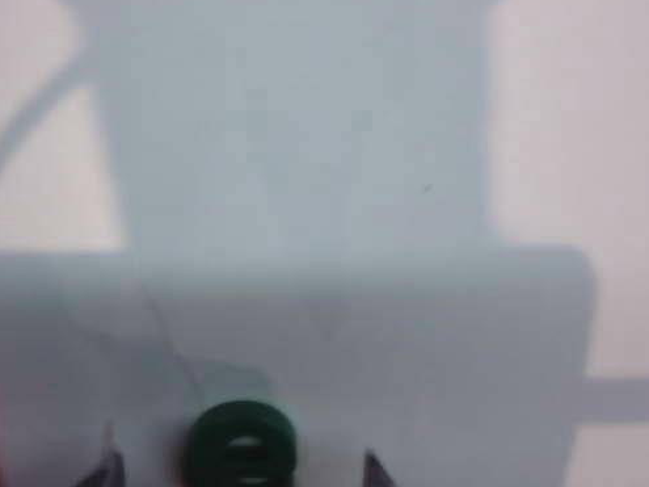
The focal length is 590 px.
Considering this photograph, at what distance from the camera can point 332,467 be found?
0.406ft

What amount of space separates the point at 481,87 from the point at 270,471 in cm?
8.2

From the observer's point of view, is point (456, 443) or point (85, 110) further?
point (456, 443)

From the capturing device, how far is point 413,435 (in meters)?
0.123

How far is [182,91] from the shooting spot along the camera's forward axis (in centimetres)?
10.2

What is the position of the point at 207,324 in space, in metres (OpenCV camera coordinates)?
(-0.022, 0.016, 0.114)

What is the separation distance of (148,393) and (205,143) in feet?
0.165

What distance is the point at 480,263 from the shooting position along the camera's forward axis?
0.115m

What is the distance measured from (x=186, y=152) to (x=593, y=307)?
0.083 m

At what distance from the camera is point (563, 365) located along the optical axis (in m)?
0.122

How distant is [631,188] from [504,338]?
0.119 ft

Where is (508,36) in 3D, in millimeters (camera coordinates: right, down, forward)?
(32, -36, 104)

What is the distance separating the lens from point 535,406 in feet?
0.406

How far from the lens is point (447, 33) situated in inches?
4.07

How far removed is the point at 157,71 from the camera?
101 millimetres

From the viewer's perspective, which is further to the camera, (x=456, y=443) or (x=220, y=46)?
(x=456, y=443)

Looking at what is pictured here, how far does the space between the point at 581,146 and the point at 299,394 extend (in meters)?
0.071

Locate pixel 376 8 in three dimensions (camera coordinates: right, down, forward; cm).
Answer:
(0.9, -4.0, 10.1)

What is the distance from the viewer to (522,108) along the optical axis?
108 millimetres

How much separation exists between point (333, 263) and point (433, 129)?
3.0 cm
